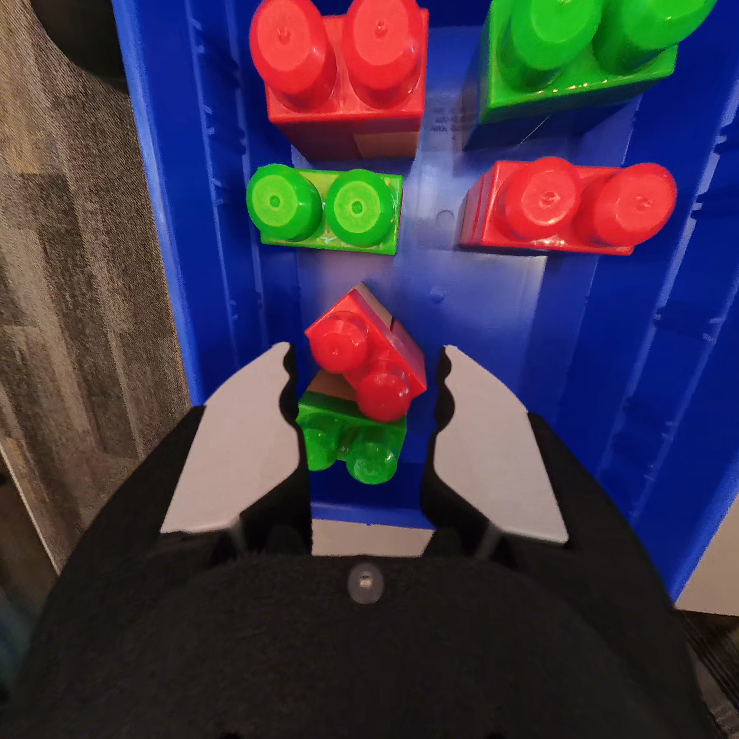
1. Tell me the distance between the camera and the point at (713, 551).
Its depth is about 25.4 cm.
2. Which is closer: the point at (410, 347), the point at (526, 403)?
I'd say the point at (410, 347).
3. Say how far the point at (713, 551) is from the point at (138, 111).
It's about 44.8 cm.
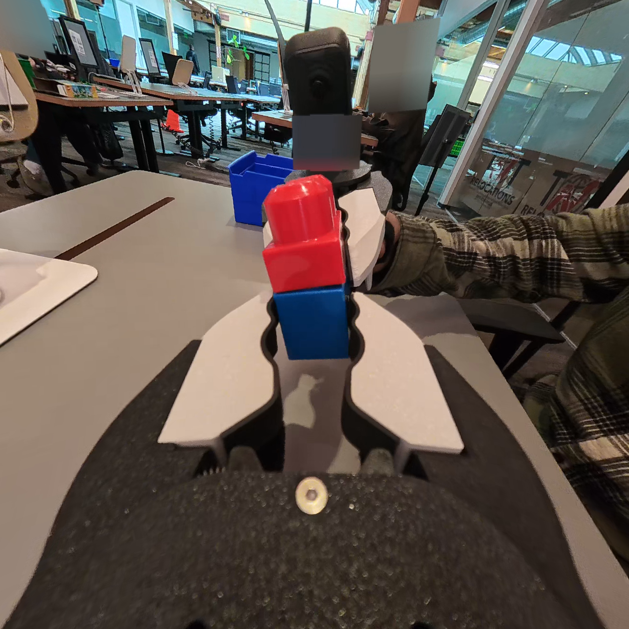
4. Tell me the distance between the camera and the point at (266, 116).
Its depth is about 150.1 cm.
5. Which is closer: the point at (2, 257), the point at (480, 459)?
I'd say the point at (480, 459).
6. Say how far the point at (16, 459) is from the point at (627, 216).
It's about 62.9 cm.
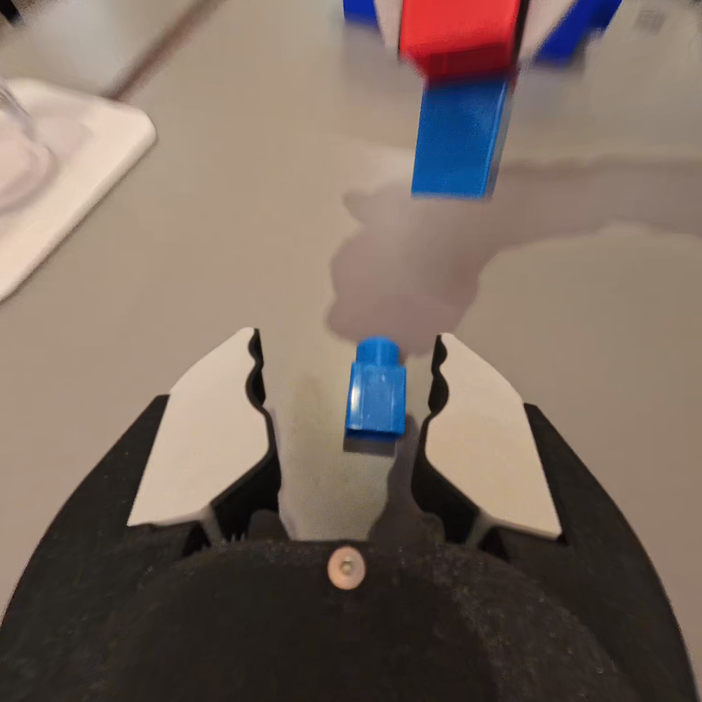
7. Tell me the distance between the camera and the point at (689, 636).
Its depth is about 15.6 cm.
8. Which is closer: the point at (423, 6), the point at (134, 42)?
I'd say the point at (423, 6).
9. Say how far the point at (134, 42) is from the point at (695, 207).
It's about 58.7 cm.
